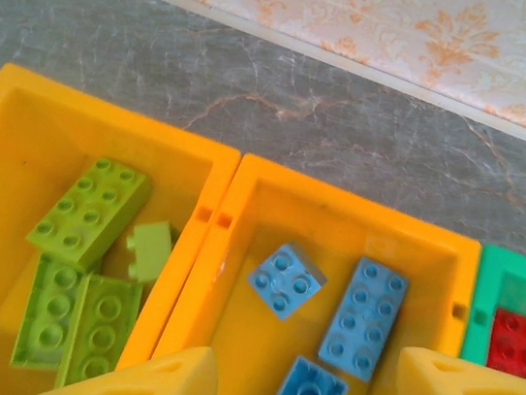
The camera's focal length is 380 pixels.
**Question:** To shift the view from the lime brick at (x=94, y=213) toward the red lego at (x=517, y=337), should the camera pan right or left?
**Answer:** right

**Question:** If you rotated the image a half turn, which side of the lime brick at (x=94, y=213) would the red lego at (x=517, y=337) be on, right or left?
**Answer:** left

